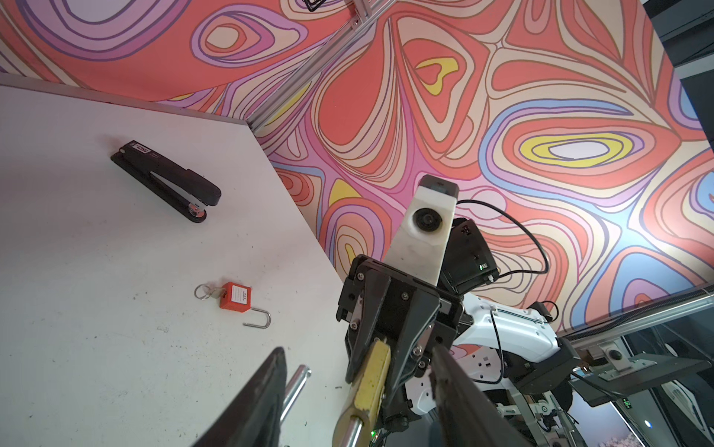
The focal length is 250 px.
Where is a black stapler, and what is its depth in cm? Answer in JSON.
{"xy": [184, 190], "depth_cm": 45.8}
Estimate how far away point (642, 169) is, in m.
0.603
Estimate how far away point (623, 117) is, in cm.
59.0
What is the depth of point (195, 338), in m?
0.371
